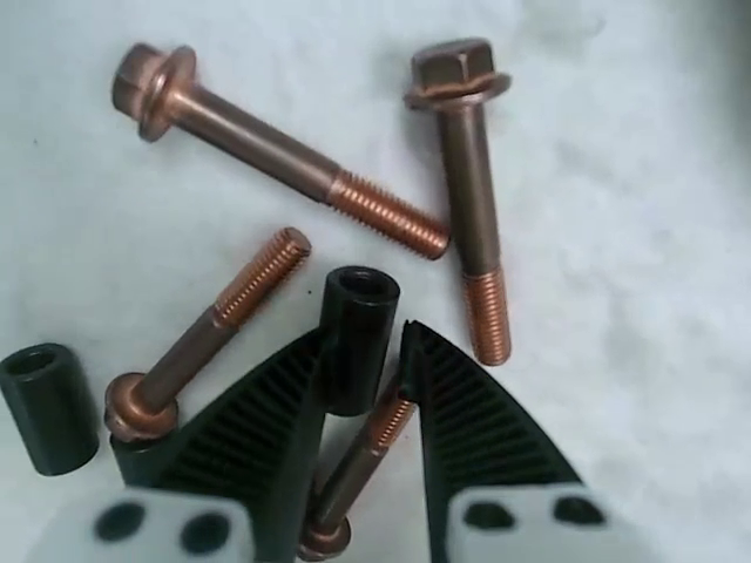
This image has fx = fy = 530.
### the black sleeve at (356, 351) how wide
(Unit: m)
0.014 m

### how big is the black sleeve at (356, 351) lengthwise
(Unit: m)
0.037 m

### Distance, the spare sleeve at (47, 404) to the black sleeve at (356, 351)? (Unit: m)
0.094 m

